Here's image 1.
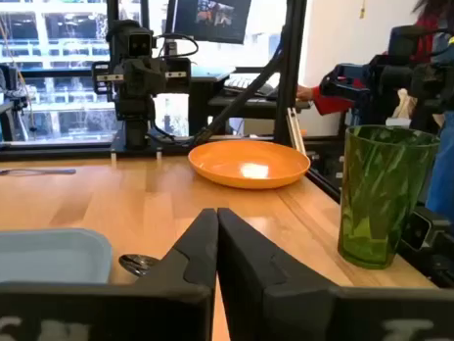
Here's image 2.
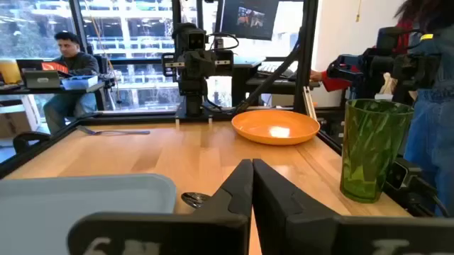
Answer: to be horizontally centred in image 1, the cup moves left.
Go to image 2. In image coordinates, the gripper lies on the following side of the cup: left.
